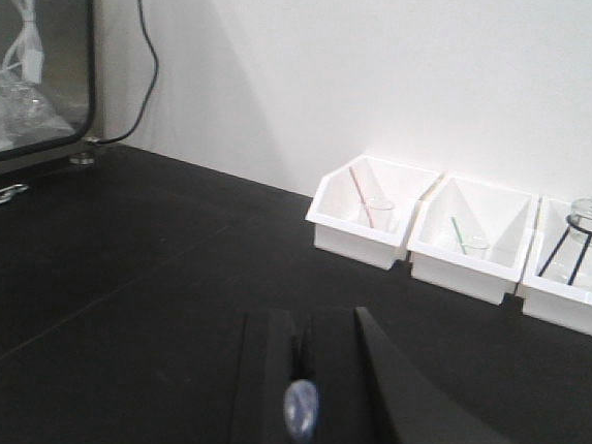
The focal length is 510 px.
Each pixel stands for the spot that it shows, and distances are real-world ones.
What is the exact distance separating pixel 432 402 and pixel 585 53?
830mm

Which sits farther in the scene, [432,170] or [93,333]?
[432,170]

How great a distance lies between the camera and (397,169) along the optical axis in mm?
923

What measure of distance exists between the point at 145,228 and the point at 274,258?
21.8 cm

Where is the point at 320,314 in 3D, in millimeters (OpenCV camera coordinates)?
(5, 20, 112)

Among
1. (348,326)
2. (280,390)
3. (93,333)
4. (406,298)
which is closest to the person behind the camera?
(280,390)

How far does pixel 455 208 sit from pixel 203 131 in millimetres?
549

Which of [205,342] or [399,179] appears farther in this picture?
[399,179]

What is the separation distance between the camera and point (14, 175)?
3.010 feet

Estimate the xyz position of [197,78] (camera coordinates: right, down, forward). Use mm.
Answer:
(-204, -299, 1058)

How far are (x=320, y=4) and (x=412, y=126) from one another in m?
0.272

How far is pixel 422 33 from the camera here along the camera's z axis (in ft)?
2.758

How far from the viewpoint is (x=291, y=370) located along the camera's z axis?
96mm

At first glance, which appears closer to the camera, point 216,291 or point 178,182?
point 216,291

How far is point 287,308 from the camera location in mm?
652

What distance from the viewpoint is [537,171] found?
2.716ft

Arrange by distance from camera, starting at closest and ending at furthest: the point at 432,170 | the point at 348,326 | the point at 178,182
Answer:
1. the point at 348,326
2. the point at 432,170
3. the point at 178,182

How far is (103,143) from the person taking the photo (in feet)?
3.486

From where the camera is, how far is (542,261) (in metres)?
0.788

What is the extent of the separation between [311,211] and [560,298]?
1.184ft

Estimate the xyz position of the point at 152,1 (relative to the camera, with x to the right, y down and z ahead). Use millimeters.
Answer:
(-295, -455, 1047)

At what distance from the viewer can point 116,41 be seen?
3.668ft

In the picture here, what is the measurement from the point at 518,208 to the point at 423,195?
0.598 feet
